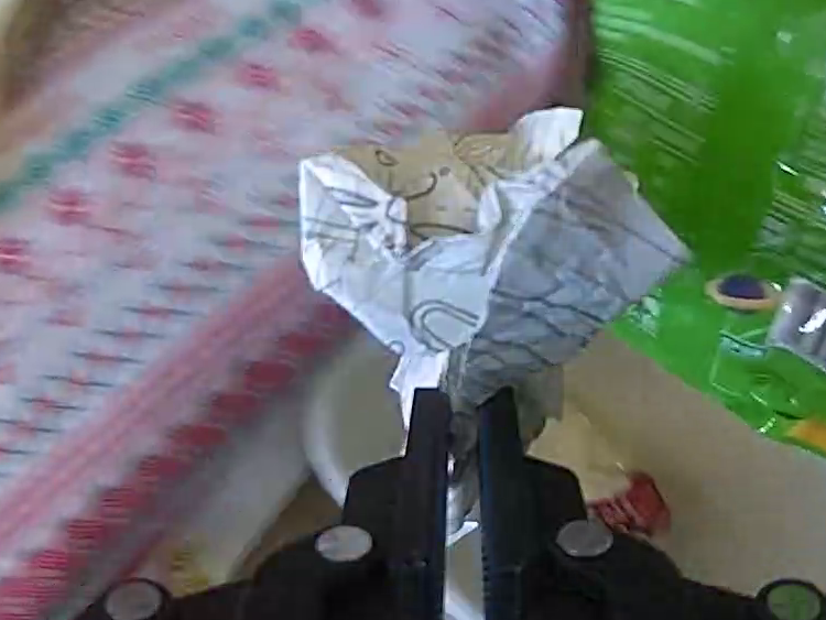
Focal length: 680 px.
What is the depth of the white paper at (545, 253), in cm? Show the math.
Real span ~ 4.5 cm
Edge pixels: (385, 344), (642, 200)
Span in pixels = sqrt((642 - 385)**2 + (344 - 200)**2) = 295 px
Depth = focal length * real span / span in pixels = 680 * 4.5 / 295 = 10.4 cm
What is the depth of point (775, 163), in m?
0.143
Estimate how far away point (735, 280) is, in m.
0.158
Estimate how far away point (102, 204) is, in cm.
20.8
